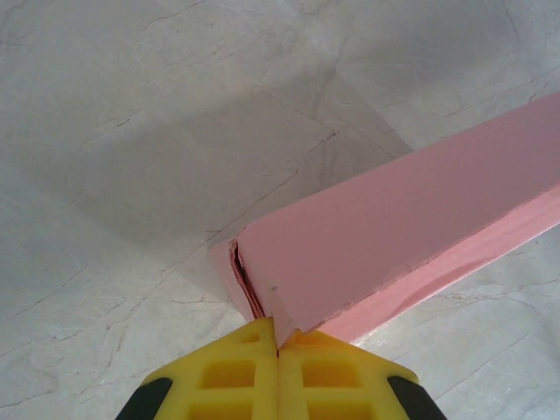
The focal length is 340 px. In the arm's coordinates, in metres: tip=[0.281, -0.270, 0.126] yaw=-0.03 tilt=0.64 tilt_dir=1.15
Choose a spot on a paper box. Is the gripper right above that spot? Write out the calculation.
Paper box: at (394, 237)
Spot straight below the gripper: (225, 297)
Gap right in the image: about 0.029 m
Gap up in the image: about 0.028 m
Image right, in the arm's axes = (cos(yaw), sin(yaw)) = (cos(-0.03), sin(-0.03)) = (1.000, -0.030)
Image up, in the arm's axes = (-sin(yaw), cos(yaw)) = (0.030, 1.000)
Move = gap right * image right + gap up * image up = 0.029 * (1.000, -0.030) + 0.028 * (0.030, 1.000) = (0.030, 0.027) m
Goal = tip + move = (0.281, -0.270) + (0.030, 0.027) = (0.311, -0.243) m
Length of the move = sqrt(0.030^2 + 0.027^2) = 0.040 m
Lined up (within 0.02 m)? 0.040 >= 0.02, so no
